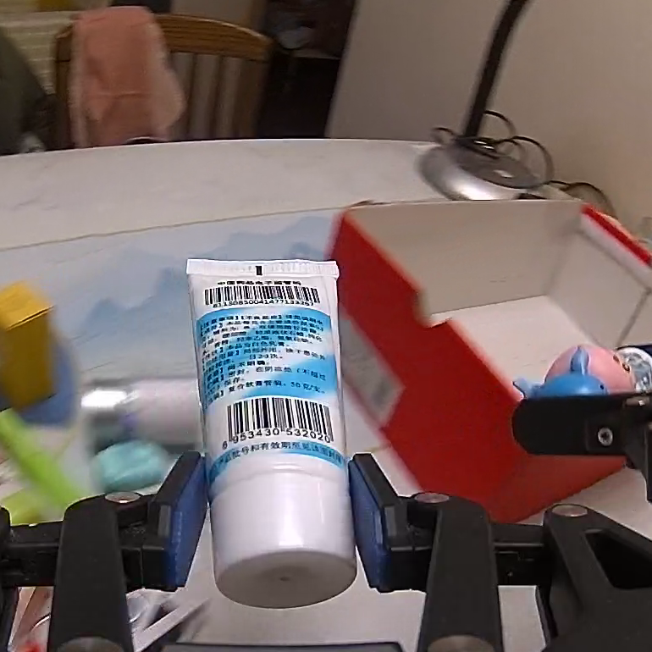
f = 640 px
### Across, is the white-and-blue plastic tube bigger than 8 cm?
no

### How far off is the yellow box at pixel (17, 311) from the white-and-blue plastic tube at pixel (266, 322) in centimeters? Answer in a sentence.
Between the white-and-blue plastic tube at pixel (266, 322) and the yellow box at pixel (17, 311), the distance is 23.1 cm.

